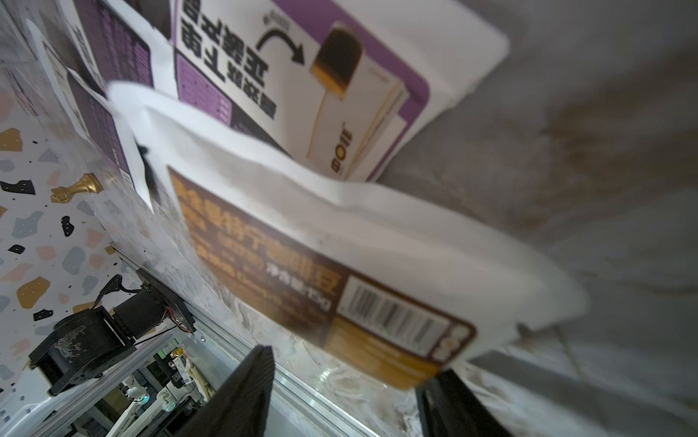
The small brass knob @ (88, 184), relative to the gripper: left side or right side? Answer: Left
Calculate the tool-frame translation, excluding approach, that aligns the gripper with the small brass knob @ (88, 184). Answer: 0.362 meters left / 0.027 meters down
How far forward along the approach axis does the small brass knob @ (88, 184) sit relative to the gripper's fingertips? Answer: 0.260 meters
